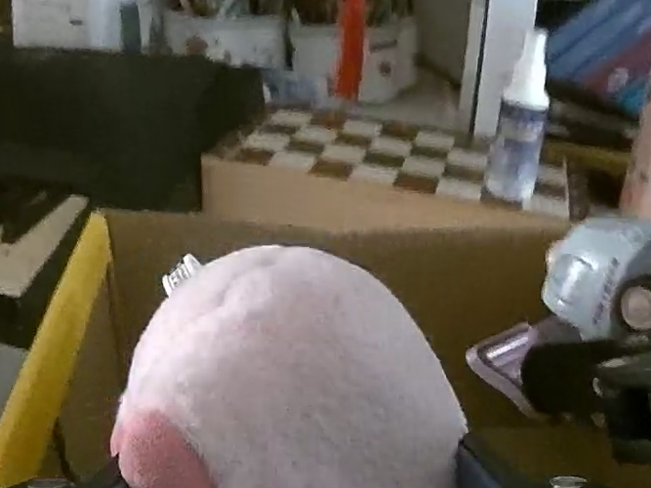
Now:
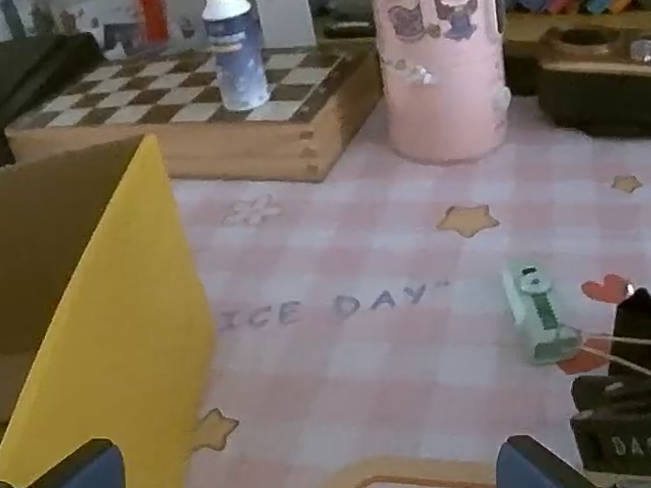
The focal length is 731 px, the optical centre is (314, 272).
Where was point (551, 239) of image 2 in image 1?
out of view
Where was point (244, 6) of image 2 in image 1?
[542, 98]
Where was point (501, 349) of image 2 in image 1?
out of view
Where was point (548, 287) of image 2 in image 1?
out of view
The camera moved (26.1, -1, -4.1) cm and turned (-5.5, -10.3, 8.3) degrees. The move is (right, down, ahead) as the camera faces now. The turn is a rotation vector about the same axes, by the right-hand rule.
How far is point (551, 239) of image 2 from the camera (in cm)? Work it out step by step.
Same point in image 1: out of view, so can't triangulate
Estimated depth ≈ 39.9 cm
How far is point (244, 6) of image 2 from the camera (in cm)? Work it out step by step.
Same point in image 1: (542, 98)
Lens distortion: too large to triangulate
Estimated depth ≈ 46.1 cm
